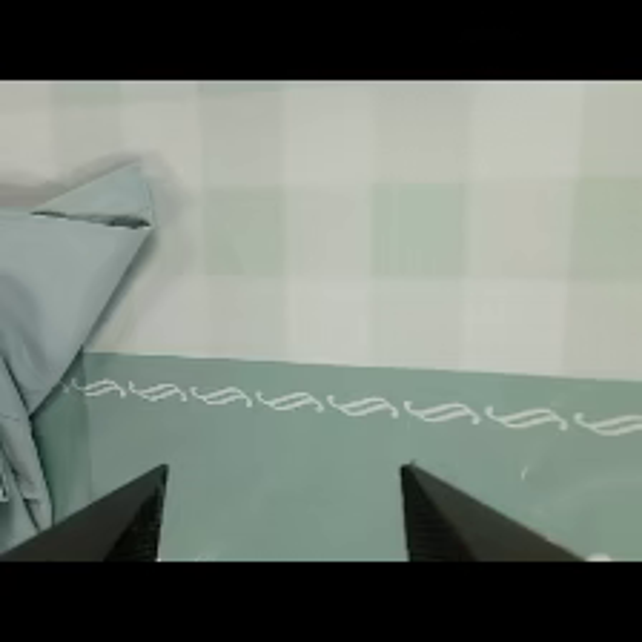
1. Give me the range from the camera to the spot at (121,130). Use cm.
32.3 cm
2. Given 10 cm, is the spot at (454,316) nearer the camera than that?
Nope
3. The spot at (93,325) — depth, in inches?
13.4 in
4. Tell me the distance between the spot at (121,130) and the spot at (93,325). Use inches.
3.9 in
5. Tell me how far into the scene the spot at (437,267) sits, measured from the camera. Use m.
0.282 m
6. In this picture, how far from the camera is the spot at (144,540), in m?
0.172 m
